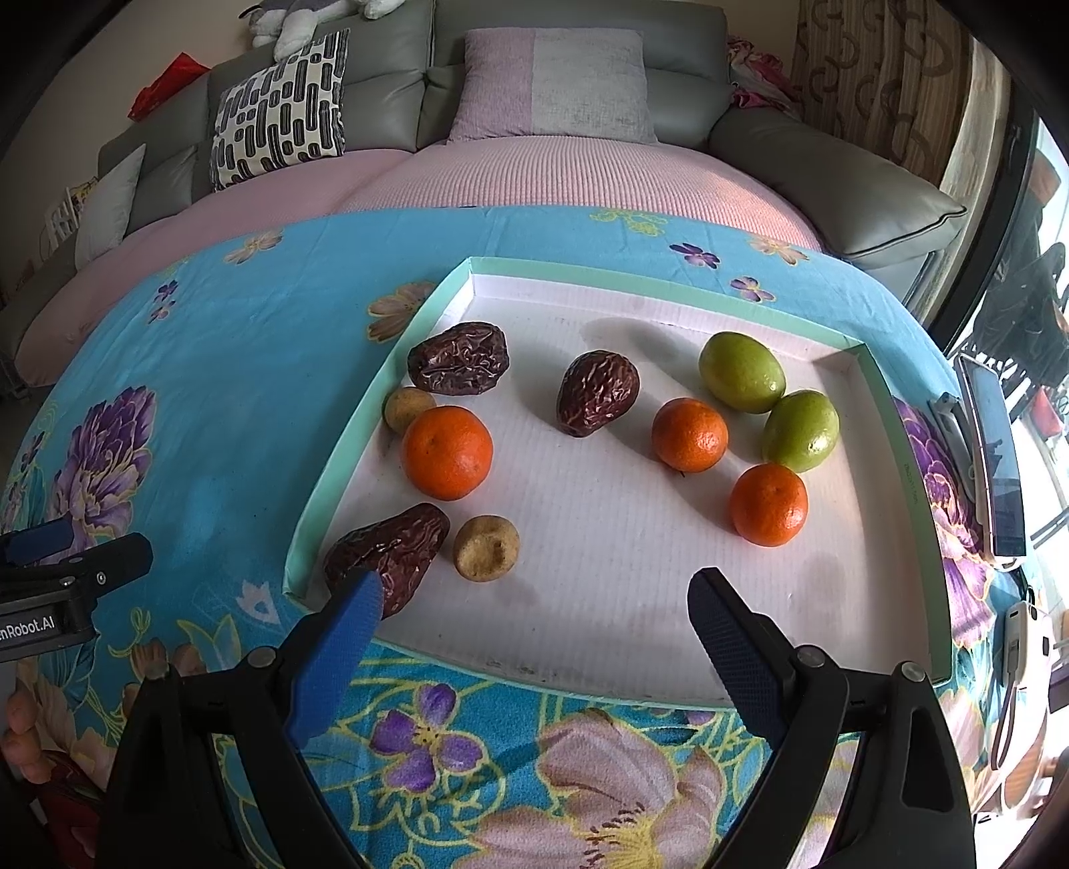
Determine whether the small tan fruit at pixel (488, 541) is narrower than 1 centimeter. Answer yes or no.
no

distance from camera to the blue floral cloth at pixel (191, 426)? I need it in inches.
I'd estimate 8.1 inches.

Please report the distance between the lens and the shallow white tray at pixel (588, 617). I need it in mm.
Around 151 millimeters.

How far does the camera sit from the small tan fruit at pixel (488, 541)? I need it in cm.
Its depth is about 14.6 centimeters.

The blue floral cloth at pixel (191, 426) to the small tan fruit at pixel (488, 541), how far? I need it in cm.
I'd say 22.8 centimeters.

